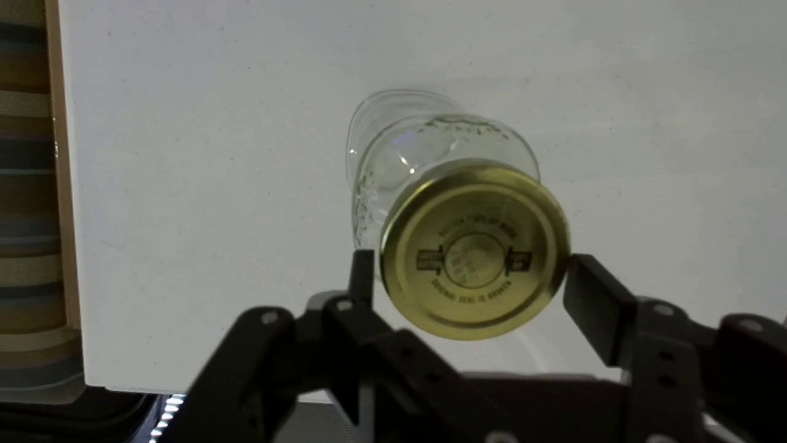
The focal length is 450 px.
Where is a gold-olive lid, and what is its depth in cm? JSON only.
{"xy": [476, 250], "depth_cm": 15.7}
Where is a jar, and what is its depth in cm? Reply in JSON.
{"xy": [460, 219], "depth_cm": 15.2}
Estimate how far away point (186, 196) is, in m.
0.315
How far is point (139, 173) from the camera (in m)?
0.306
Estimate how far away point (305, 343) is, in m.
0.112
